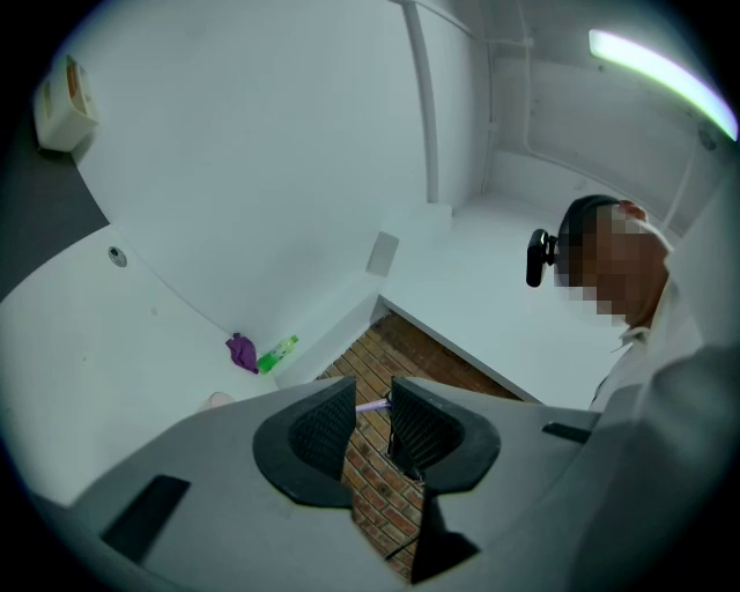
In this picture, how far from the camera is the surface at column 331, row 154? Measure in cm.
It's 50.8 cm away.
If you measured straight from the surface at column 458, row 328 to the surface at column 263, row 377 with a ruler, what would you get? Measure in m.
Just about 0.795 m.
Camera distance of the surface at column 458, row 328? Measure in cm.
67.0 cm, roughly.
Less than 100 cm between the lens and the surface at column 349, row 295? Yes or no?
Yes.
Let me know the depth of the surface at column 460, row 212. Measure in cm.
I'd estimate 121.7 cm.
